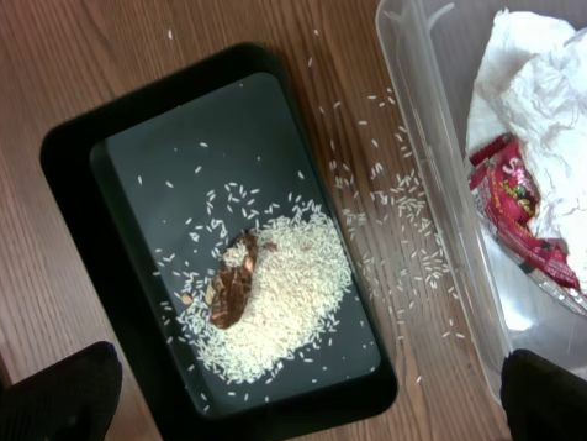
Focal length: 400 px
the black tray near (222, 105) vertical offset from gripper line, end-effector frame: Up: 0.021 m
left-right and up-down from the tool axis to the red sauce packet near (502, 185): Right: 0.124 m and down: 0.021 m
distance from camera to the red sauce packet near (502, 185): 0.262 m
